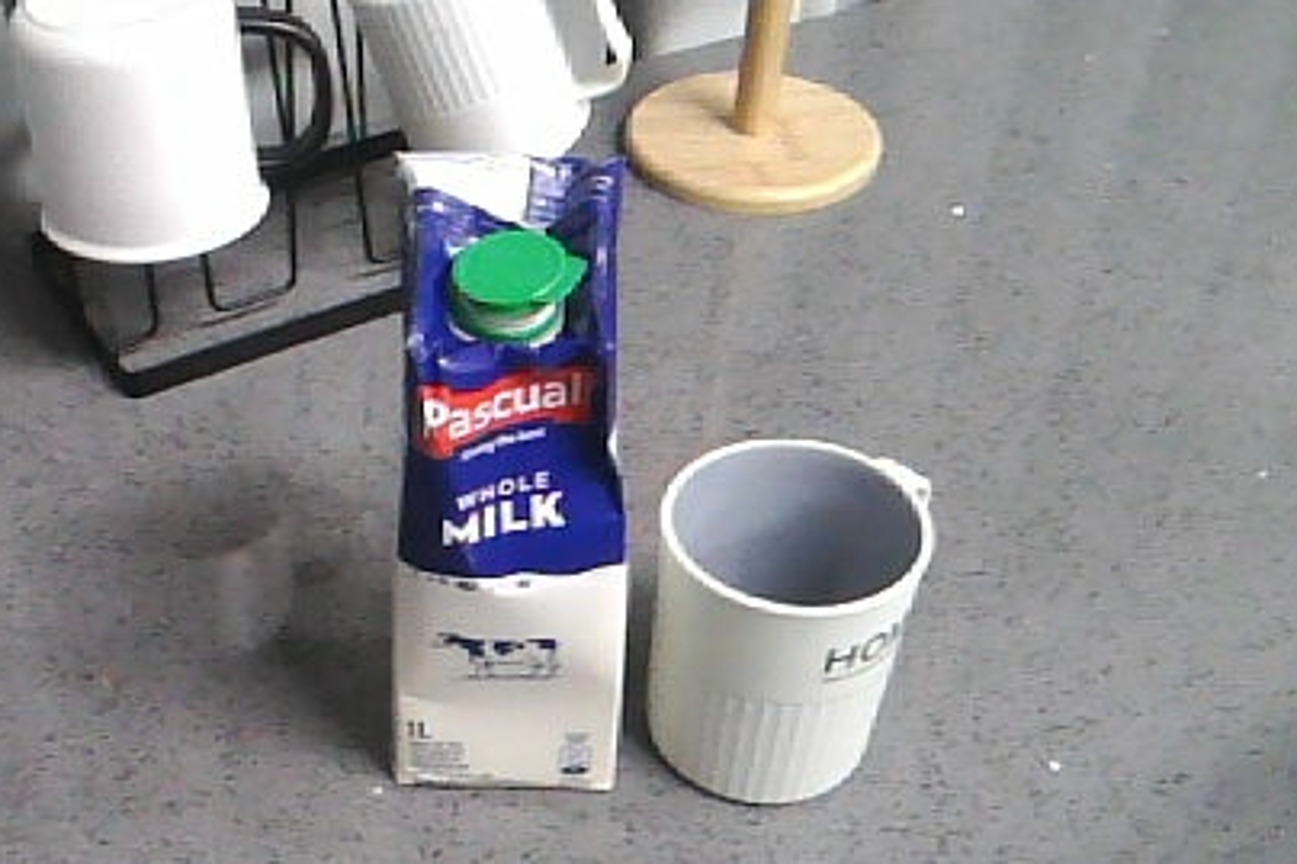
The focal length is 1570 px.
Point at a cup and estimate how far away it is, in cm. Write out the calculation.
Position in the image: (797, 541)
Edges: (774, 801), (804, 442)
Span in pixels = sqrt((804 - 774)^2 + (801 - 442)^2) = 360 px
Real span: about 11.9 cm
Distance from the camera = focal length * real span / span in pixels = 1570 * 11.9 / 360 = 51.9 cm
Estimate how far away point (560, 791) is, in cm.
54.3
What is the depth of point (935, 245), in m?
0.76
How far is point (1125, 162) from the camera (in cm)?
79.8
